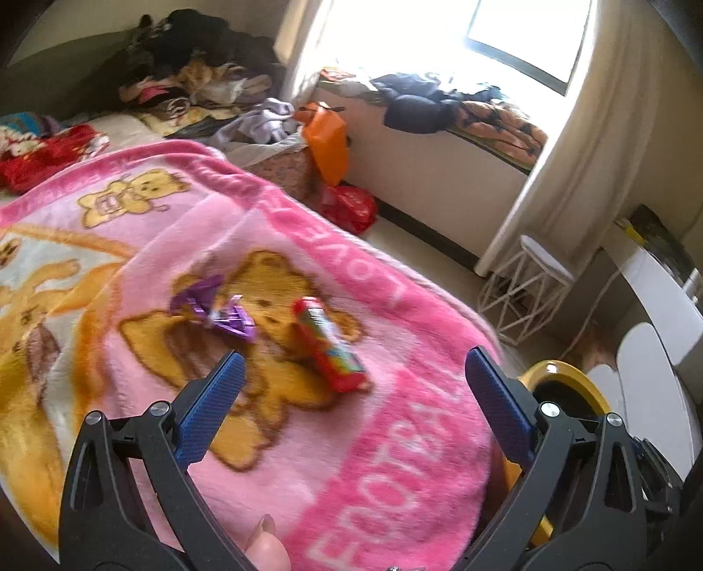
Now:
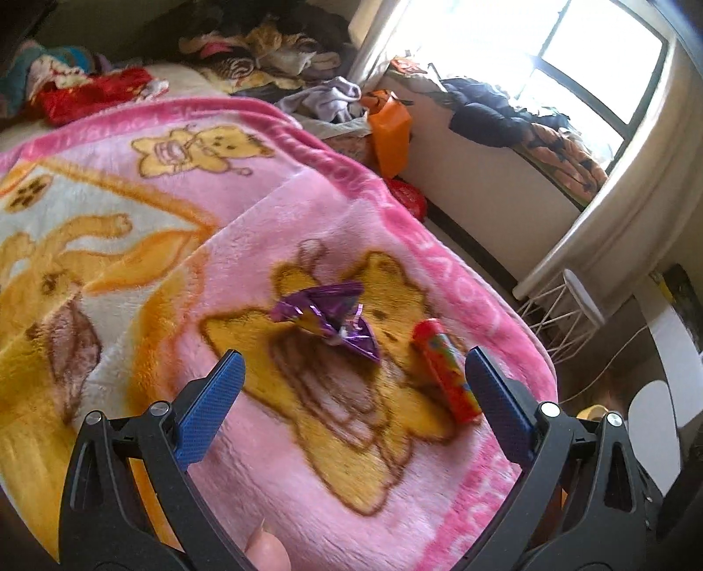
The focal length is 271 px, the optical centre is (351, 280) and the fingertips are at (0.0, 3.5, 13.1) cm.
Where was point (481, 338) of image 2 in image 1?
[380, 312]
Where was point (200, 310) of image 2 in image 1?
[118, 315]
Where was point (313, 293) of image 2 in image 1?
[193, 290]
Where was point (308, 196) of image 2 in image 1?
[207, 217]
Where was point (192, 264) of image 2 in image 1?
[113, 284]
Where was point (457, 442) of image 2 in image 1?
[339, 410]
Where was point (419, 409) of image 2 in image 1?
[295, 379]
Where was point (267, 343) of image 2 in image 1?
[164, 333]
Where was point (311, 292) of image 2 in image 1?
[191, 289]
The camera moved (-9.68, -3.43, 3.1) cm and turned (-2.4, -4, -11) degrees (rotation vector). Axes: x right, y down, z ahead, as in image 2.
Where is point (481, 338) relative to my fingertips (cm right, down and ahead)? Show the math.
In image 1: (380, 312)
Lens distortion: too large to triangulate
Depth: about 26.9 cm
Right of the camera: about 14.3 cm
Down from the camera: about 6.5 cm
From the fingertips = (right, down, depth) - fingertips = (14.3, 6.5, 26.9) - (0.0, 3.5, 13.1) = (14.3, 3.0, 13.8) cm
Would the fingertips close on that exact spot? no
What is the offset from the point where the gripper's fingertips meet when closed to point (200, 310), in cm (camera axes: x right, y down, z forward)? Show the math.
In image 1: (118, 315)
Lens distortion: too large to triangulate
Depth: about 15.6 cm
Right of the camera: about -9.8 cm
Down from the camera: about 2.0 cm
From the fingertips = (right, down, depth) - fingertips = (-9.8, 2.0, 15.6) - (0.0, 3.5, 13.1) = (-9.8, -1.5, 2.5) cm
Would the fingertips close on that exact spot? no
